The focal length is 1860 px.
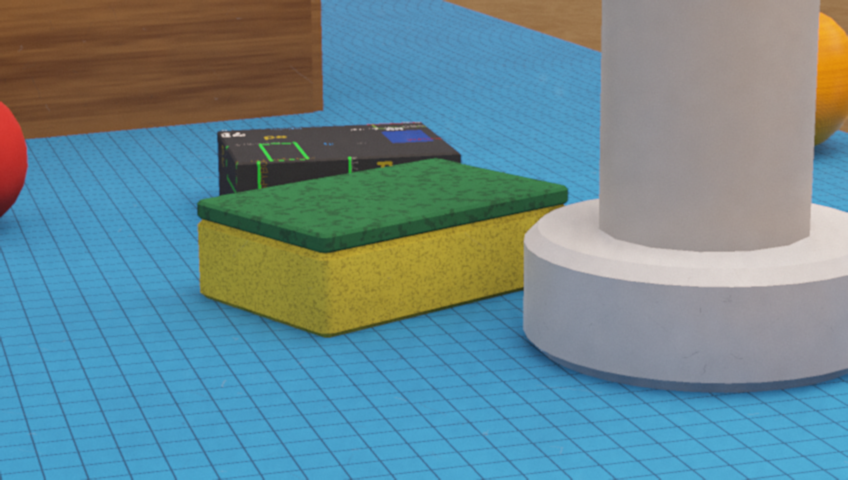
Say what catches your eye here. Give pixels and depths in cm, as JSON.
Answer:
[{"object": "sponge", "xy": [371, 244], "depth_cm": 56.5}]

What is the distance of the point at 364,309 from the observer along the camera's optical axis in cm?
56.5

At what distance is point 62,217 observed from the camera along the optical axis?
72.4cm

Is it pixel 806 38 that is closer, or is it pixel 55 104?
pixel 806 38

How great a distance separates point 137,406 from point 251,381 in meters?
0.036

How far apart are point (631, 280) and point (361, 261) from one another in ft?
0.313

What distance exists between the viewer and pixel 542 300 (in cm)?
53.0

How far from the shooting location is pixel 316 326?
0.559 metres

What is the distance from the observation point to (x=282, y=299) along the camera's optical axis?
0.570 meters

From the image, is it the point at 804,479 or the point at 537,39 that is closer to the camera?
the point at 804,479

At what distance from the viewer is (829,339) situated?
50.7cm

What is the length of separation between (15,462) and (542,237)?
16.6 centimetres

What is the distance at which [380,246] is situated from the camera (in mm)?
566

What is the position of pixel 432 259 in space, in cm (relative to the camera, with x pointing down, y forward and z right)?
(0.6, 58.0, 0.3)

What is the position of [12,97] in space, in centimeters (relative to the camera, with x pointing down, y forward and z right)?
(-6.8, 88.3, -19.6)

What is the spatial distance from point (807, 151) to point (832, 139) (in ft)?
1.182

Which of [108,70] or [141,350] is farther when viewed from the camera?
[108,70]

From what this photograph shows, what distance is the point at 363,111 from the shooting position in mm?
962
